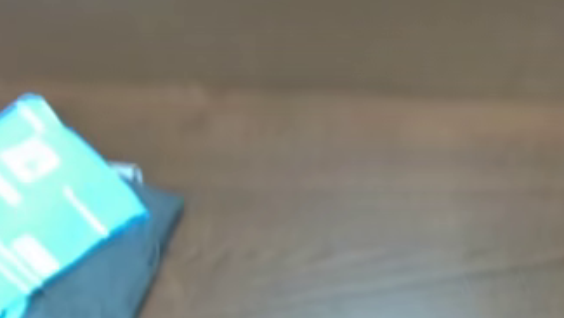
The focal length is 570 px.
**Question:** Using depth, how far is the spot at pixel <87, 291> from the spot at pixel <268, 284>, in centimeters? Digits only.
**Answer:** 18.5

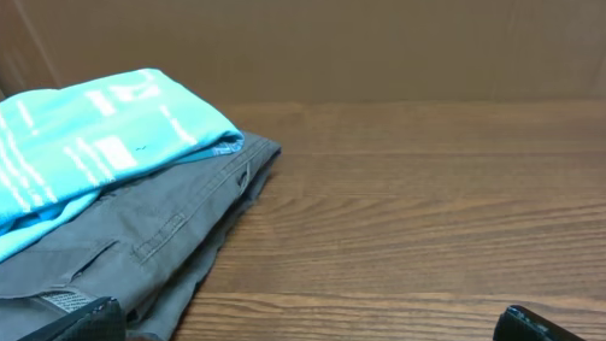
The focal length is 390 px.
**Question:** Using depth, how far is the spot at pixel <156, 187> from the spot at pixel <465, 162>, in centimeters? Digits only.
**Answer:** 33.3

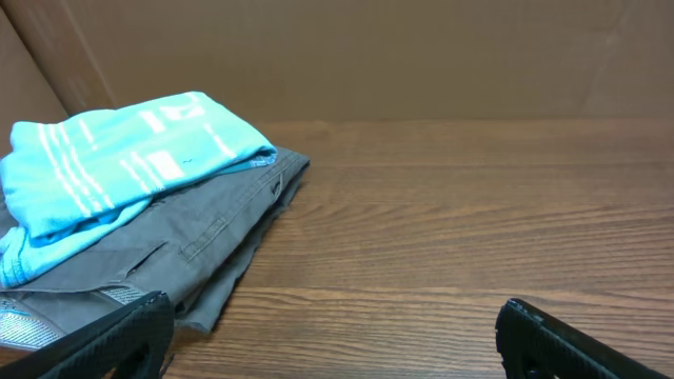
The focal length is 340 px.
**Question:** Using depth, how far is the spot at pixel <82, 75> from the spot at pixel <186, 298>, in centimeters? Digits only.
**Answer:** 54.3

